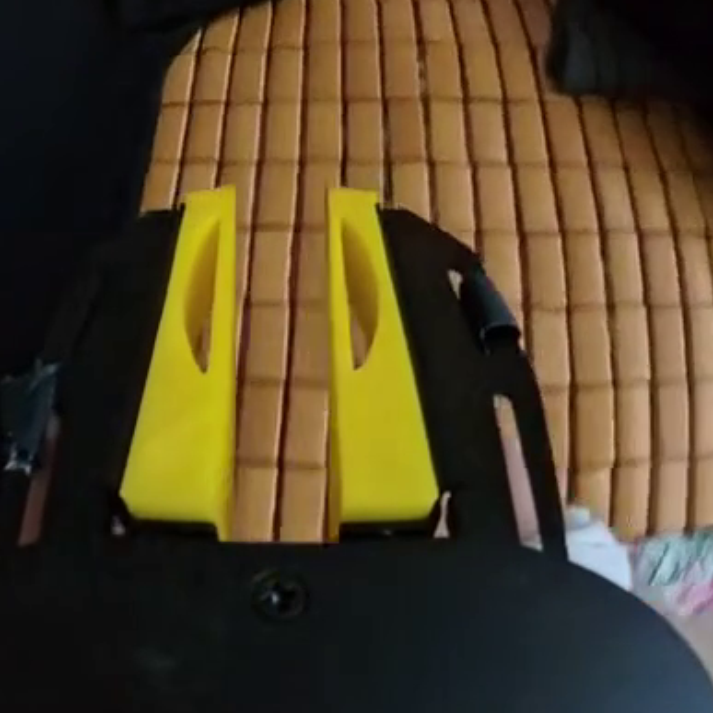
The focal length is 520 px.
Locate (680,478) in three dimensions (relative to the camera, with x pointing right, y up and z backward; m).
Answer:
(0.157, -0.069, -0.235)

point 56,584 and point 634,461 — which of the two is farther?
point 634,461

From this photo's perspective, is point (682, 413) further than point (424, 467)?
Yes

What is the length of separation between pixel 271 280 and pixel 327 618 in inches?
7.88

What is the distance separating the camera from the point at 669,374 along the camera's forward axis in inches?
9.36

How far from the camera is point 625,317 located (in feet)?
0.785

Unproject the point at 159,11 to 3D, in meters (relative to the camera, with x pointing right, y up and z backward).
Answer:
(-0.118, 0.202, -0.246)

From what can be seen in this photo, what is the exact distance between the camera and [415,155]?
9.60 inches

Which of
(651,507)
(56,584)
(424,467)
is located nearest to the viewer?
(56,584)

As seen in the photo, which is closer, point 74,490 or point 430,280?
point 74,490

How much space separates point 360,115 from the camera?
9.70 inches

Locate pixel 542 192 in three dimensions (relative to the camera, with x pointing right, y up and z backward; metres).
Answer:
(0.095, 0.076, -0.243)

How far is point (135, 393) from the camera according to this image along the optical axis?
0.073 meters

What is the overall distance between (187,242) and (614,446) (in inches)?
8.65

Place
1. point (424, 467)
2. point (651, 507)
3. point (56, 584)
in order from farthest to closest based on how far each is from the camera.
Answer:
point (651, 507) > point (424, 467) > point (56, 584)

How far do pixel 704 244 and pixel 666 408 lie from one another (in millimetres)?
88

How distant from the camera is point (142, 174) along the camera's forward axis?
9.60 inches

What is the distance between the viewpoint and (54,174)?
0.243m

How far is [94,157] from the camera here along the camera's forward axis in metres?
0.243

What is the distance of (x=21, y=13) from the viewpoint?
0.814ft

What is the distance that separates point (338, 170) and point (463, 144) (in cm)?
6.6

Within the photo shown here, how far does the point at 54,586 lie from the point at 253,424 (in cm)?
18.5

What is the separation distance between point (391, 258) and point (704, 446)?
23.0cm
